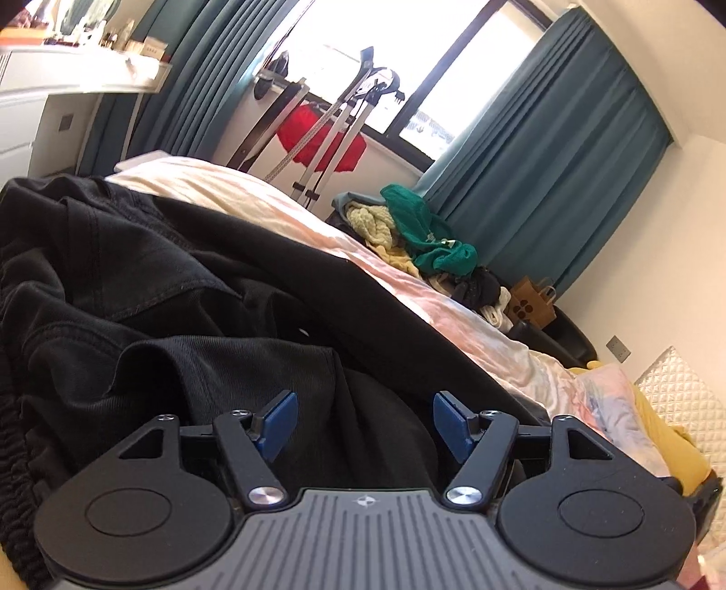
The camera sees point (335, 113) at a depth of 1.124 meters.
Point (643, 181) has a depth from the camera of 1.630 meters.
Measured from the camera, the closer of point (419, 307) and point (252, 505) is point (252, 505).
The straight-line distance between point (643, 181) and point (583, 392) is 1.806 meters.
The range from the camera to point (583, 392) is 0.992 meters.
Straight-line distance, point (335, 113) to point (419, 307): 0.905 meters.
By my estimate, point (534, 243) is 1.939 meters from the camera.
From where the picture was taken, point (597, 75) is about 1.292 meters away.
